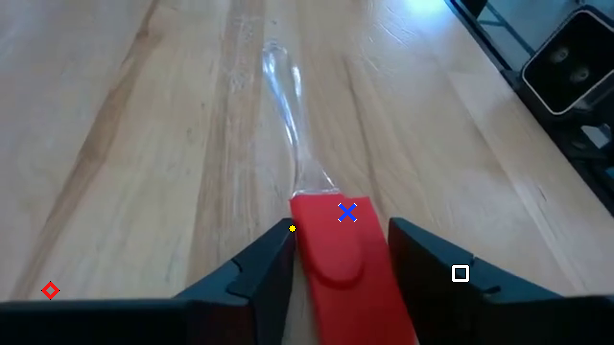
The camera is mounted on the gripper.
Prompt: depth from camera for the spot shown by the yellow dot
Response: 10.0 centimeters

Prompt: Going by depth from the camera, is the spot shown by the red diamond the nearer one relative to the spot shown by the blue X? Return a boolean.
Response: true

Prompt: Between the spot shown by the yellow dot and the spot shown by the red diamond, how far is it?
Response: 6.8 centimeters

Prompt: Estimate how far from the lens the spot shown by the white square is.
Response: 6.6 centimeters

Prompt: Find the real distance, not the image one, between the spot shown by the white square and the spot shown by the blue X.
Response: 5.2 centimeters

